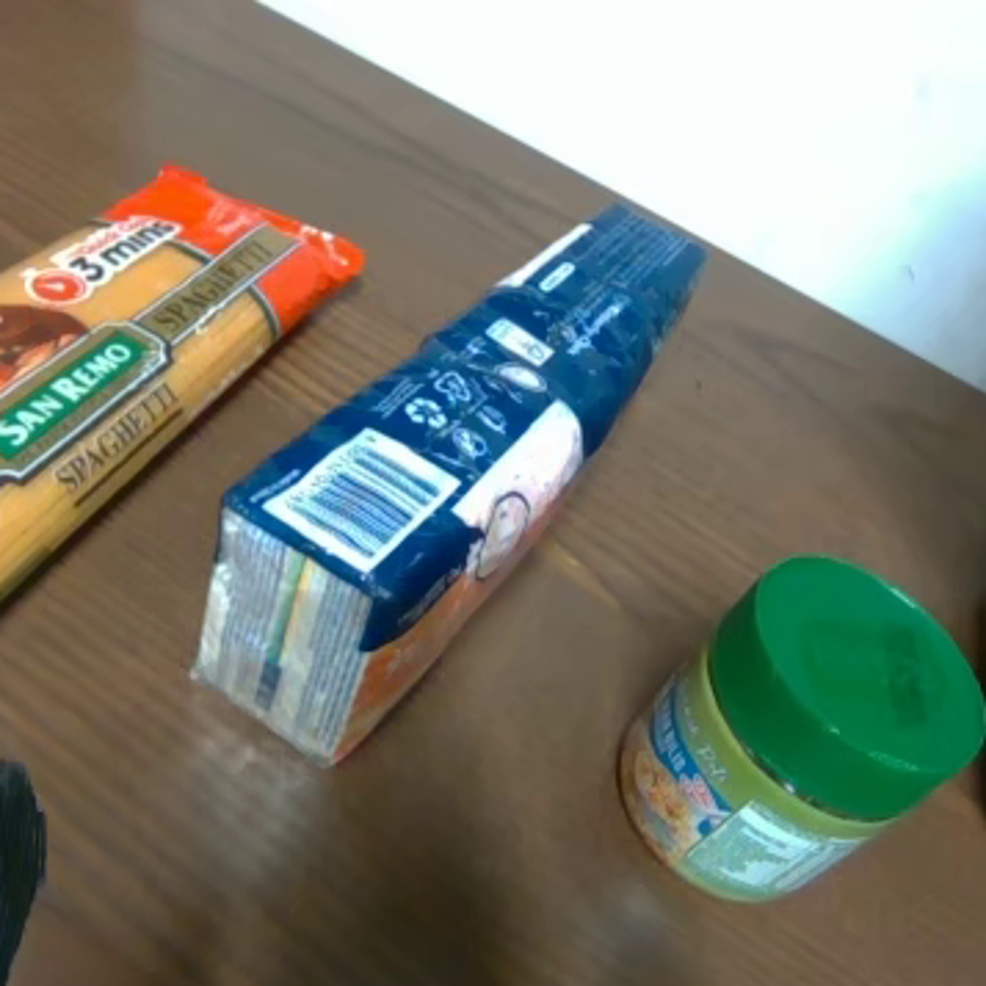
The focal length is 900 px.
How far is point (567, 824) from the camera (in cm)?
26.3
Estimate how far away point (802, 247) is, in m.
0.565
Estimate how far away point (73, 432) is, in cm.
26.5
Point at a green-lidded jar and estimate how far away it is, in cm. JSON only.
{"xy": [807, 730], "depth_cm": 21.2}
